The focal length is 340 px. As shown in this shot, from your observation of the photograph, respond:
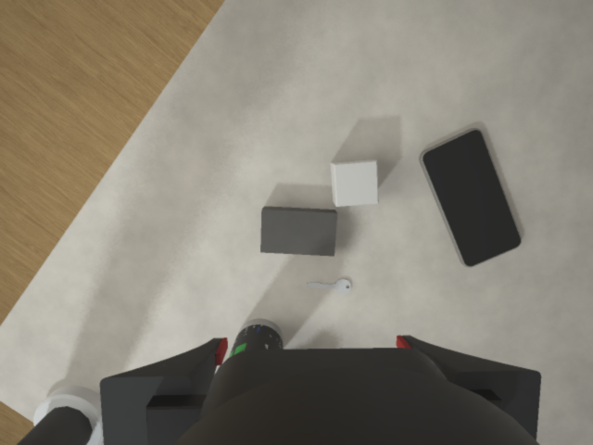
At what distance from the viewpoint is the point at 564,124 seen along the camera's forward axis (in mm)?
366

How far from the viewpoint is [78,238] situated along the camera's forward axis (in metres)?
0.401

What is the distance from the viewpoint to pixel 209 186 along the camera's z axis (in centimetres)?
38.6

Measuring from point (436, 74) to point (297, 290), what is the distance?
0.281m

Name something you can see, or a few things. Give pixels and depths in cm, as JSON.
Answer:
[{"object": "phone", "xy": [471, 197], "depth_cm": 37.4}, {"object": "cube", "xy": [355, 183], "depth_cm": 34.0}, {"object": "block", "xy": [298, 231], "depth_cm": 36.8}]

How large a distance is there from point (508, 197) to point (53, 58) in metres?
1.519

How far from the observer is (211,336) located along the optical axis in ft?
1.382

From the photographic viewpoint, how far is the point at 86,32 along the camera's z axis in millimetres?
1223

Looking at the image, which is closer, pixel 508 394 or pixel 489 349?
pixel 508 394

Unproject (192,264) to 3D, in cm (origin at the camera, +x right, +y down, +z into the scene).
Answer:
(-12.3, 5.0, 40.4)

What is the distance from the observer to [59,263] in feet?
1.337

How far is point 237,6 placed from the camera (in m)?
0.350

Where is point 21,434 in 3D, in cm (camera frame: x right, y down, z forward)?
(-124.2, 95.7, 154.9)

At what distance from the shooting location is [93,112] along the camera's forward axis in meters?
1.275

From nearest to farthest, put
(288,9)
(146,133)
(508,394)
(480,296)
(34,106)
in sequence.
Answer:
1. (508,394)
2. (288,9)
3. (146,133)
4. (480,296)
5. (34,106)

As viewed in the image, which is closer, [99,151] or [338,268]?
[338,268]

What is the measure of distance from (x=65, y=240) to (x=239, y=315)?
0.222m

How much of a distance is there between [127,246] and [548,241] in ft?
1.590
